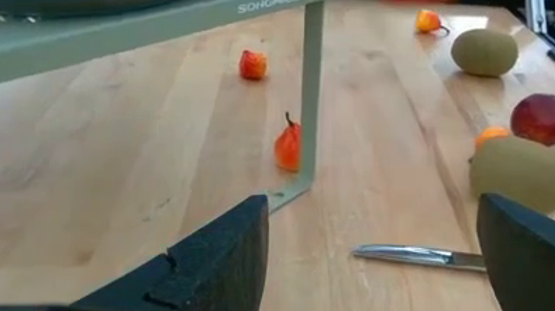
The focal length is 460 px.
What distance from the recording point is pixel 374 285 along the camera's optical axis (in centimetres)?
26.5

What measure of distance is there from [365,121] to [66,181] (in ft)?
0.797

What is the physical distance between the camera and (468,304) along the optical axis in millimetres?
252

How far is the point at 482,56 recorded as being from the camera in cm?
46.9

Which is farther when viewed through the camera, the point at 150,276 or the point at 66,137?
the point at 66,137

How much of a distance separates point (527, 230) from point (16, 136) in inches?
15.54

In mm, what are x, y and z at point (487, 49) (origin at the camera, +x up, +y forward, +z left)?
(115, 465, -228)

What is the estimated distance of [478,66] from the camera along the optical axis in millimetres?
475

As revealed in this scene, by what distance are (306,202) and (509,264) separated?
0.237 m

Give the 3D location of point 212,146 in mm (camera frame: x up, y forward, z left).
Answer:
(8, 375, 51)

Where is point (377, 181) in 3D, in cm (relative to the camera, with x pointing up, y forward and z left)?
(-1.9, 34.0, -7.7)

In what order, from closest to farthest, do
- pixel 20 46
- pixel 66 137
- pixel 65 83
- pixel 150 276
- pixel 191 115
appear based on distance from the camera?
pixel 150 276 → pixel 20 46 → pixel 66 137 → pixel 191 115 → pixel 65 83

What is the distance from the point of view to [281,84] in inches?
18.20

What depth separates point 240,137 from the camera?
0.385 m

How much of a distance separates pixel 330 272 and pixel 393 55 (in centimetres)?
33.6

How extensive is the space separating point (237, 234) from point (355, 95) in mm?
380

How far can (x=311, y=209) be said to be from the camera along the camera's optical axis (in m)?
0.316

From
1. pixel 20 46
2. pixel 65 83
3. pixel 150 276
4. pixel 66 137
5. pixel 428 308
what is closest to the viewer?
pixel 150 276

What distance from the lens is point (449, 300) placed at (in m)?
0.255

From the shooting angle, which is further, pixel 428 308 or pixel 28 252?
pixel 28 252

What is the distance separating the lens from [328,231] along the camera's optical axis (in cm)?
29.9

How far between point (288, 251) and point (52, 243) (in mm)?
142

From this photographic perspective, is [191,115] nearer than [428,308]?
No
